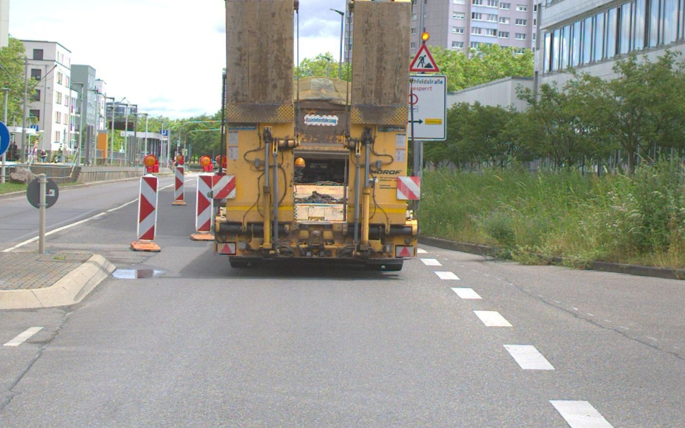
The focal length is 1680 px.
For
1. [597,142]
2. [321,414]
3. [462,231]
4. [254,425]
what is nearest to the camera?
[254,425]

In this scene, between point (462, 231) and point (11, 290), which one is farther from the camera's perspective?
point (462, 231)

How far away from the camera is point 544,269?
24.0 m

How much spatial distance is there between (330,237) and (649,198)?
6702 mm

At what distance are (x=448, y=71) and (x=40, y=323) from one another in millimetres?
27529

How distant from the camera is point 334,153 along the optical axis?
31255mm

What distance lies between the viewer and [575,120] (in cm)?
4322

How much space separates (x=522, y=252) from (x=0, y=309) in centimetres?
1100

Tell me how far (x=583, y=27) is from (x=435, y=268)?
5187cm

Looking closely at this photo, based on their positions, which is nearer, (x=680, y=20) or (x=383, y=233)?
(x=383, y=233)

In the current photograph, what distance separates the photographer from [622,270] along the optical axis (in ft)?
75.5

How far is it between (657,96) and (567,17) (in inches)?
1812

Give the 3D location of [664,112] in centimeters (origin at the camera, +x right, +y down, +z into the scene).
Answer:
(638, -199, 3327)

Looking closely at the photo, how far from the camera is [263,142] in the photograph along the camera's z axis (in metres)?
20.3

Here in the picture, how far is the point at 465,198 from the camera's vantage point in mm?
34355

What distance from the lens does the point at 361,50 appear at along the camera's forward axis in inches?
799

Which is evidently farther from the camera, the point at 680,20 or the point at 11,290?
the point at 680,20

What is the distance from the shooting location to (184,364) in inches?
483

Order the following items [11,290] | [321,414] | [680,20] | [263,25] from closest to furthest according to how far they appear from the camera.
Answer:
1. [321,414]
2. [11,290]
3. [263,25]
4. [680,20]

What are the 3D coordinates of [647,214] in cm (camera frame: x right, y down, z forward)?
(434, 1, 2394)

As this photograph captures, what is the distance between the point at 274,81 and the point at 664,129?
15.8 metres

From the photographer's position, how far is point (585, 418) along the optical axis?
1010 cm

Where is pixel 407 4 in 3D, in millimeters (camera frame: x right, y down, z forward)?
(785, -2498, 20104)
